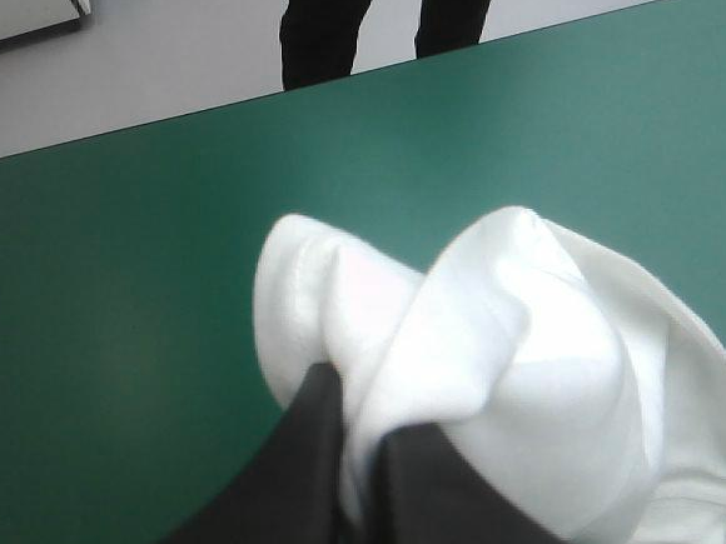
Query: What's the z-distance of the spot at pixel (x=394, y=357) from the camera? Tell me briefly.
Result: 104 mm or so.
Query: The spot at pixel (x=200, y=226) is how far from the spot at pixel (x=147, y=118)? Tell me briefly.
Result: 1431 mm
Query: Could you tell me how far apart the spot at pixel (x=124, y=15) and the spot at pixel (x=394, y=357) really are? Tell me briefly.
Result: ~2285 mm
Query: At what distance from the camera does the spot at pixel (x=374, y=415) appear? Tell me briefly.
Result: Roughly 95 mm.
